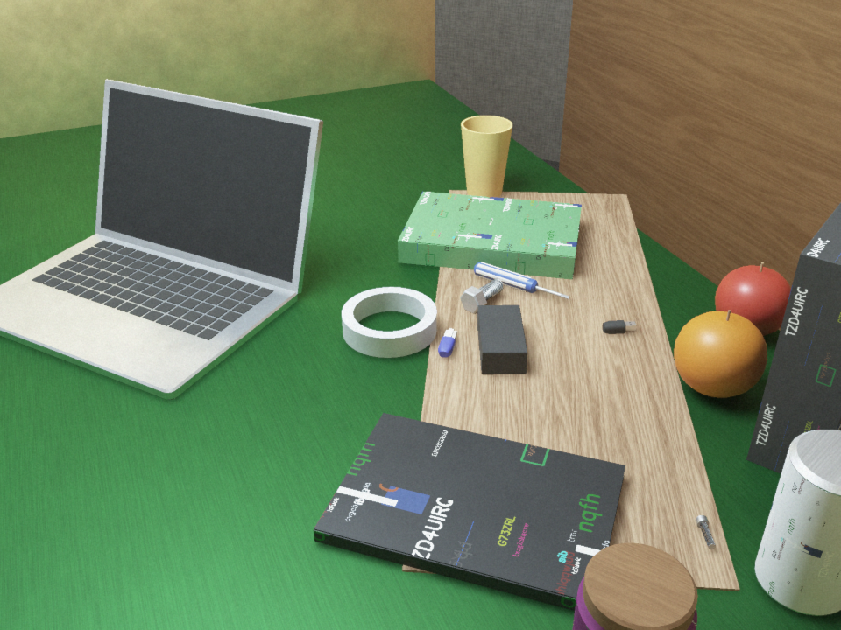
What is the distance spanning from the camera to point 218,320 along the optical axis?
91.4cm

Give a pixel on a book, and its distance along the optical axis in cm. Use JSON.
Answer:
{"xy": [475, 508], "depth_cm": 67.7}

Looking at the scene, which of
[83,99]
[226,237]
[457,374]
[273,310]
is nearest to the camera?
[457,374]

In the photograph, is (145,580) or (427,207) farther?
(427,207)

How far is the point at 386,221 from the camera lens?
1136 mm

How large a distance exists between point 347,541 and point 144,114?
617mm

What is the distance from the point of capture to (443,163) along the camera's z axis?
1.30 m

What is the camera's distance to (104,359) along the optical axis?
85.8cm

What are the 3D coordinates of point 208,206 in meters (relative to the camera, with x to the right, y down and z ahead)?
(-0.248, -0.126, 1.001)

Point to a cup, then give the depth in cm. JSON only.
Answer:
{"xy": [485, 153], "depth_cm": 114.1}

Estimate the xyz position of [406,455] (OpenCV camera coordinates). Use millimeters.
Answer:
(-12, 120, 730)

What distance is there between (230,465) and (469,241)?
0.42 metres

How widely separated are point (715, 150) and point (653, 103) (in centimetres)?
17.9

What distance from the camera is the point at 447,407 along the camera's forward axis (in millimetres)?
804

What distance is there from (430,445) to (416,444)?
12mm

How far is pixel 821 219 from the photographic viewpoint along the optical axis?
1238 mm

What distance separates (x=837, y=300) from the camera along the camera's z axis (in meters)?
0.63

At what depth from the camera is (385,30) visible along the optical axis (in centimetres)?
156.7

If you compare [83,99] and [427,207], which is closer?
[427,207]
